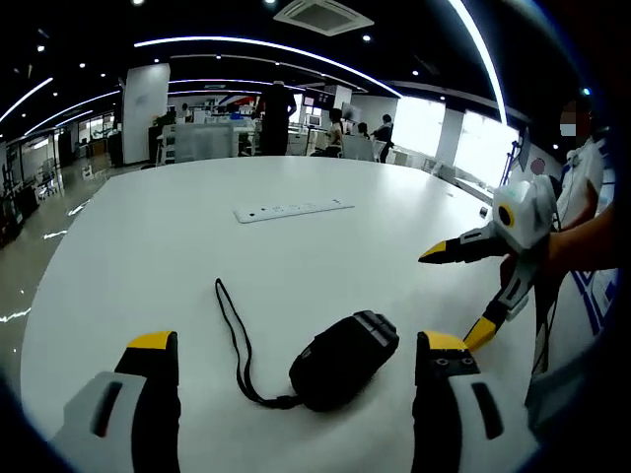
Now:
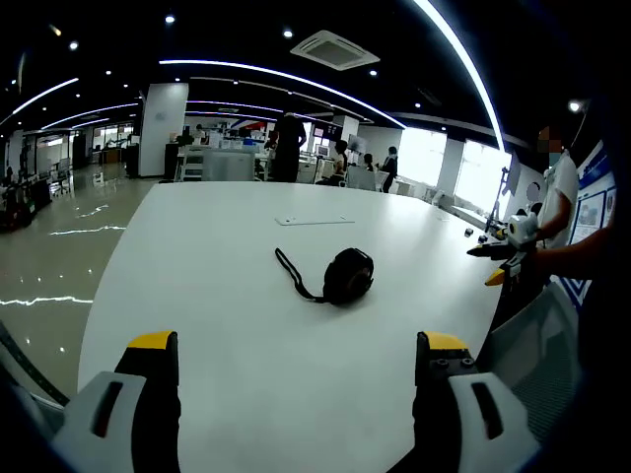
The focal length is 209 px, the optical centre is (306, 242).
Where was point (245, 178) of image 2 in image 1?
[225, 155]
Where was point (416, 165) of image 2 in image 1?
[413, 134]
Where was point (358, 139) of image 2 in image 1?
[351, 108]
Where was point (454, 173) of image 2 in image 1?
[453, 144]
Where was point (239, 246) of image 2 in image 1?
[166, 276]
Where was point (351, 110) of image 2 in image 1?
[343, 79]
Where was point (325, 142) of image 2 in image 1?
[317, 111]
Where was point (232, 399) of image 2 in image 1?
out of view
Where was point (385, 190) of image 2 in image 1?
[383, 160]
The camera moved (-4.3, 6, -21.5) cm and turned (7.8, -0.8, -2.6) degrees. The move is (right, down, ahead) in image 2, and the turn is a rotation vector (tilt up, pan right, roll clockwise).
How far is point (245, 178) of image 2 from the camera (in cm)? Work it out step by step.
In image 1: (225, 155)
Lens distortion: too large to triangulate
Depth: about 164.4 cm
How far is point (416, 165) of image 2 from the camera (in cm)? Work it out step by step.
In image 1: (413, 134)
Lens distortion: too large to triangulate
Depth: about 544.8 cm
